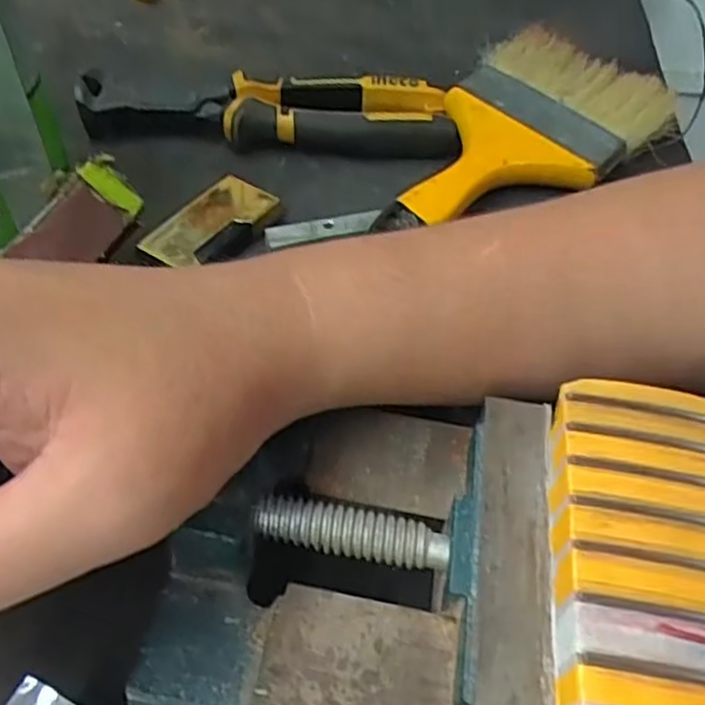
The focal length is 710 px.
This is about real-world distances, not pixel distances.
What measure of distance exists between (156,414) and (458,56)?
1.234 ft

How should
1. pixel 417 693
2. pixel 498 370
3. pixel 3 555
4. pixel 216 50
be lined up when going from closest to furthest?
pixel 3 555 < pixel 417 693 < pixel 498 370 < pixel 216 50

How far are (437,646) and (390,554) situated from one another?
28 millimetres

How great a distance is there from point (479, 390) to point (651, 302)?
0.066 meters

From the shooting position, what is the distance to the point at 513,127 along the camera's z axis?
37.5 cm

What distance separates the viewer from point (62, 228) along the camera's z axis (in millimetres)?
259

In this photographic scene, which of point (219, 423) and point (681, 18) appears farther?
point (681, 18)

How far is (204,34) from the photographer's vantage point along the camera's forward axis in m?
0.484

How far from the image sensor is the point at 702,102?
3.137ft

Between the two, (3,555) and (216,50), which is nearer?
(3,555)

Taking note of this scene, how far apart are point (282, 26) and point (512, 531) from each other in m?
0.413

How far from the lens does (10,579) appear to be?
14.1 centimetres

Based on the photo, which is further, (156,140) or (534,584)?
(156,140)

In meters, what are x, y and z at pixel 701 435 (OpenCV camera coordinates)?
(0.101, 0.024, 0.204)

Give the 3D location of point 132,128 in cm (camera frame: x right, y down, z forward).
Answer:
(-12.6, -12.9, 40.8)

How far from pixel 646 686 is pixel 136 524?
0.387 feet

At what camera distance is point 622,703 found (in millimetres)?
156

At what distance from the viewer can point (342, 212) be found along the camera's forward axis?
35.6cm

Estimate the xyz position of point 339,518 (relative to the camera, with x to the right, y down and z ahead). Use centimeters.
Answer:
(-0.4, 4.8, 20.5)

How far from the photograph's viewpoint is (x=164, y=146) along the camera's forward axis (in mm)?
403

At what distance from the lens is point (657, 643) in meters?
0.165

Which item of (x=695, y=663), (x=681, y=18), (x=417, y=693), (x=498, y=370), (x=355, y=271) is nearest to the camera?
(x=695, y=663)

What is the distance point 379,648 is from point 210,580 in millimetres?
52
